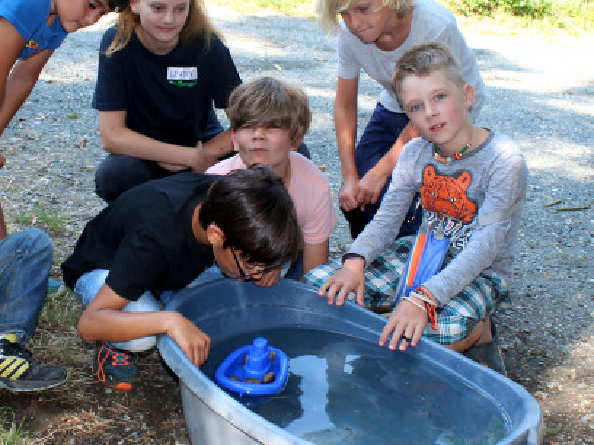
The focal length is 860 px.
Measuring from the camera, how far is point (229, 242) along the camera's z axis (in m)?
2.23

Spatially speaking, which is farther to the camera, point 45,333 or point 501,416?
point 45,333

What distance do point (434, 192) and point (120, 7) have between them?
123cm

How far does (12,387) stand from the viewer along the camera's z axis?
238 centimetres

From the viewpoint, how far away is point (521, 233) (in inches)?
159

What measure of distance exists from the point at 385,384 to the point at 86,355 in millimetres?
926

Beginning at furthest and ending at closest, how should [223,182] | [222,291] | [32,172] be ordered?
[32,172] > [222,291] > [223,182]

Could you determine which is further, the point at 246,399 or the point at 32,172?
the point at 32,172

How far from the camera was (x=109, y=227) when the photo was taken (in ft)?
8.41

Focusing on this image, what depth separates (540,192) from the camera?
4.52m

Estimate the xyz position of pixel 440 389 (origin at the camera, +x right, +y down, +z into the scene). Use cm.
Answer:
(39, 46, 244)

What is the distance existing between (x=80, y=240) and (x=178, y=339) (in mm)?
676

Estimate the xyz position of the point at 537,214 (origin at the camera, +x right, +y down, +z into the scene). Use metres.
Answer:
(1.14, -0.04, 4.24)

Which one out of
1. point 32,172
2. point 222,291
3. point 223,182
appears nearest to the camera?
point 223,182

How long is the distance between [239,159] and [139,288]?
29.7 inches

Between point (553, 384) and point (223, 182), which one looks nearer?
point (223, 182)

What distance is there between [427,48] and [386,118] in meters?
0.73

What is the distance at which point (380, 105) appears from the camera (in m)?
3.53

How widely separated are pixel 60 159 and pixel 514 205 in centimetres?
241

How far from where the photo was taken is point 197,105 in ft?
10.7

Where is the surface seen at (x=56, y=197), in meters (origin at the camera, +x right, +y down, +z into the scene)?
(-1.08, -0.11, 3.80)

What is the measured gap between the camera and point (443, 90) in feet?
8.69

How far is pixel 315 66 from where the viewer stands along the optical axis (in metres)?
6.37
